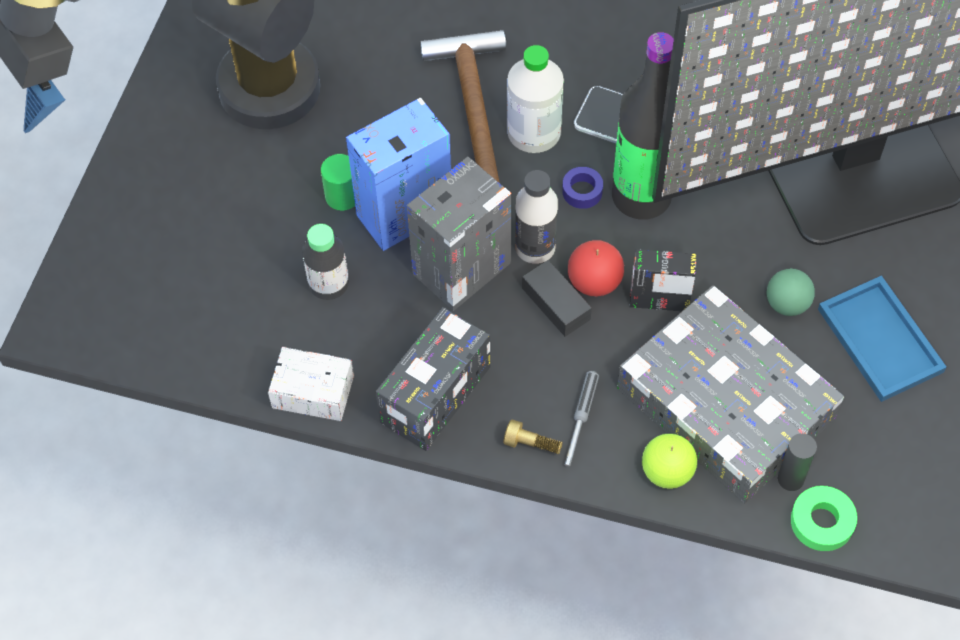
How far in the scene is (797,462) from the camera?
1876 millimetres

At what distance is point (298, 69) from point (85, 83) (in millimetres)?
1068

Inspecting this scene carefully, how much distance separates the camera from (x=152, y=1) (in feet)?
10.62

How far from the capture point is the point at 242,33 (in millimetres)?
2046

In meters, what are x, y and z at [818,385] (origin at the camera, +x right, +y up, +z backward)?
(0.387, -0.075, -1.941)

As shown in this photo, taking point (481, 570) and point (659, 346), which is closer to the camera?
point (659, 346)

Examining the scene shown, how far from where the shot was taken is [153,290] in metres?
2.08

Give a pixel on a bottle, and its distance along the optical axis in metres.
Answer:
(325, 263), 2.005 metres

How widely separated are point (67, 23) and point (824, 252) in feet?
5.61

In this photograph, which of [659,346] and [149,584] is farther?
[149,584]

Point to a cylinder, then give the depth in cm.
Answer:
(338, 182), 208.5 cm

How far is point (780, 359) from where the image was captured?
1.96 m

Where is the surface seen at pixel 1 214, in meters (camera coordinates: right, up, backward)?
(-0.846, 0.186, -3.003)

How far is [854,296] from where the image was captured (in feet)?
6.76

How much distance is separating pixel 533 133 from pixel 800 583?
0.93m

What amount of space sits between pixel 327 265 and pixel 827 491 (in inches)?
24.97

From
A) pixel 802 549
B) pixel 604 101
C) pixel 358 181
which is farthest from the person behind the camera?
pixel 604 101

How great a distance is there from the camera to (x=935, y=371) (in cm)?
199.9

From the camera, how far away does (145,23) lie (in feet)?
10.54
